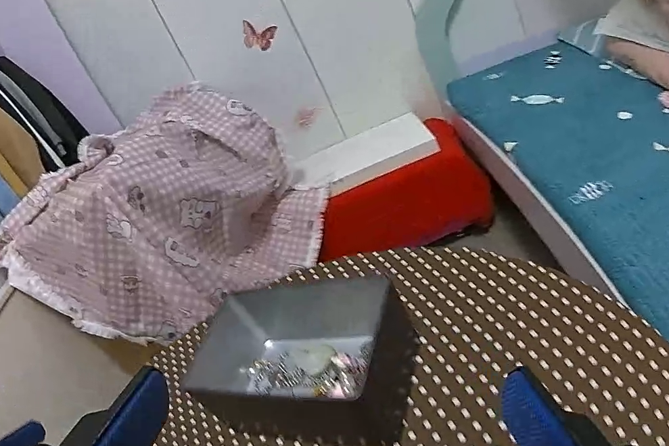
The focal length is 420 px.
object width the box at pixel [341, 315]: 110 millimetres
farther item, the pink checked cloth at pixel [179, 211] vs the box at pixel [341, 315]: the pink checked cloth
